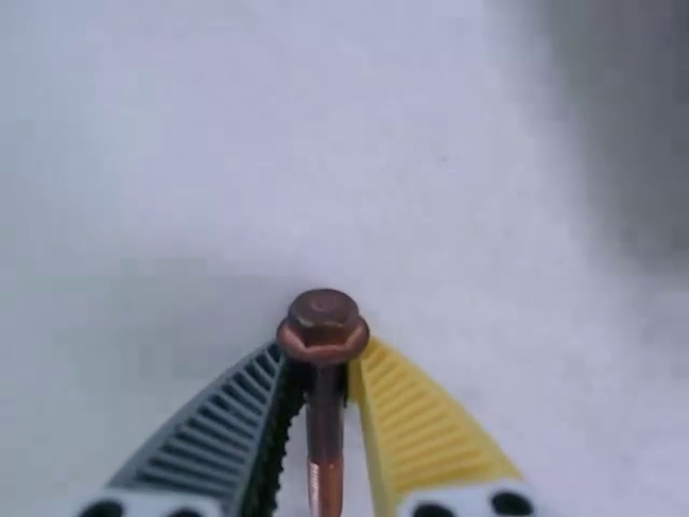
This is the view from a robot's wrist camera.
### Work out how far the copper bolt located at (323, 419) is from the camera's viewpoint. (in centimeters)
12.1cm

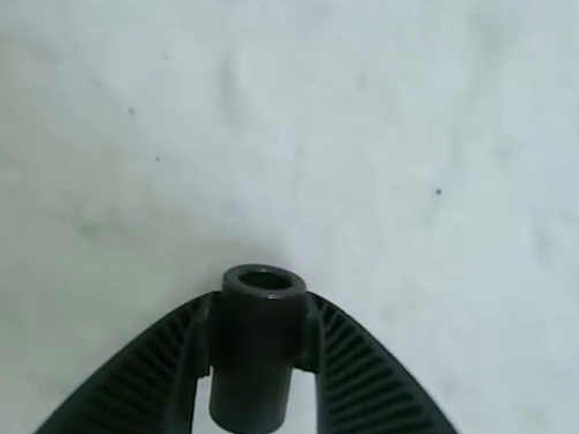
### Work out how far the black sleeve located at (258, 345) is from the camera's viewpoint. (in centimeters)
11.0cm

